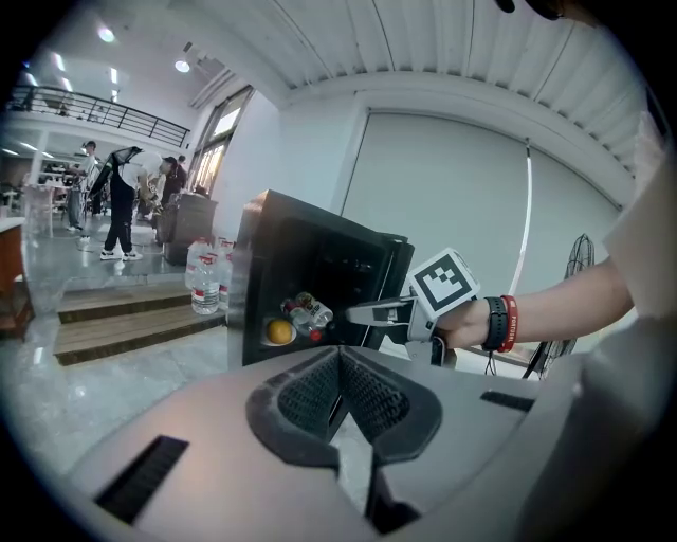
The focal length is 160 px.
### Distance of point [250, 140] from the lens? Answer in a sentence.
Seen from the camera, point [250, 140] lies at a depth of 1.95 metres.

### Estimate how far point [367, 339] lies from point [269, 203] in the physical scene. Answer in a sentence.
The direct distance between point [269, 203] and point [367, 339] works out to 0.48 metres.

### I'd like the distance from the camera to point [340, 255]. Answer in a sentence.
The distance from the camera to point [340, 255] comes out to 0.56 metres.

